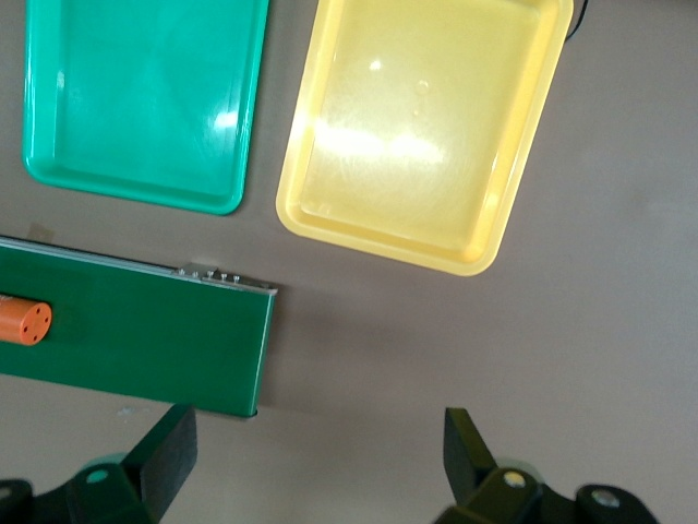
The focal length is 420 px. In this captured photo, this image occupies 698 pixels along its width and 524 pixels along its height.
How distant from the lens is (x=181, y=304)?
0.46 metres

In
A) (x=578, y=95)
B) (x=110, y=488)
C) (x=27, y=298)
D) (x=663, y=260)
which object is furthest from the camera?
(x=663, y=260)

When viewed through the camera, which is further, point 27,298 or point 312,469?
point 312,469

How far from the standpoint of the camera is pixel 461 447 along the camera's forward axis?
122 mm

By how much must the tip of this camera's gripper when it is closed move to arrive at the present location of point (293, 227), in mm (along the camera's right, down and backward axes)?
(-56, -102, -325)

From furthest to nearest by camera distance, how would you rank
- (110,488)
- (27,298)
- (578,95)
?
(578,95) > (27,298) > (110,488)

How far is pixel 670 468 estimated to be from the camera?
0.58 metres

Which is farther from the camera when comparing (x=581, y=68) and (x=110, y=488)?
(x=581, y=68)

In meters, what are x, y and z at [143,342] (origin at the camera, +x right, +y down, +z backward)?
(-0.233, 0.087, -0.468)

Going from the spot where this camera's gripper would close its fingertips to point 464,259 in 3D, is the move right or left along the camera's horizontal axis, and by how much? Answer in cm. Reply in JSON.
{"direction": "right", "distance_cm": 14.6}

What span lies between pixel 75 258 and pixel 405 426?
0.45 m

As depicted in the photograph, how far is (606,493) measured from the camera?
0.313 feet

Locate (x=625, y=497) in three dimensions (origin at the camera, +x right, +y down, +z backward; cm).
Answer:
(6.2, 5.3, -9.5)

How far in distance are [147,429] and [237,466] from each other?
131mm

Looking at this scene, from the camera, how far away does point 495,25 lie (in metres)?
0.47

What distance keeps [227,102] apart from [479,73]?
0.29 metres

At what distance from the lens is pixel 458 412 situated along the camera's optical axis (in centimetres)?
13.9

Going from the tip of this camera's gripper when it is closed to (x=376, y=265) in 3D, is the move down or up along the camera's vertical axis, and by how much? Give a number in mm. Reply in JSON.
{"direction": "up", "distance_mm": 57}

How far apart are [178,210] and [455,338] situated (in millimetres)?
382

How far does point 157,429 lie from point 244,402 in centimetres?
37.9

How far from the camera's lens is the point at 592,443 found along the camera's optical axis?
0.57 metres

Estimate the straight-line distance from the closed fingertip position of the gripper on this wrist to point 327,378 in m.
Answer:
0.40

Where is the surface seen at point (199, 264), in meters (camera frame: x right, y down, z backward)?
(-0.187, 0.001, -0.515)

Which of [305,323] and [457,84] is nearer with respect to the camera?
[457,84]

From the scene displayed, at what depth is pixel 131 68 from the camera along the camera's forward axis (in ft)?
1.58

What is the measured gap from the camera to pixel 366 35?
0.47m

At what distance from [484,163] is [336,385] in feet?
1.10
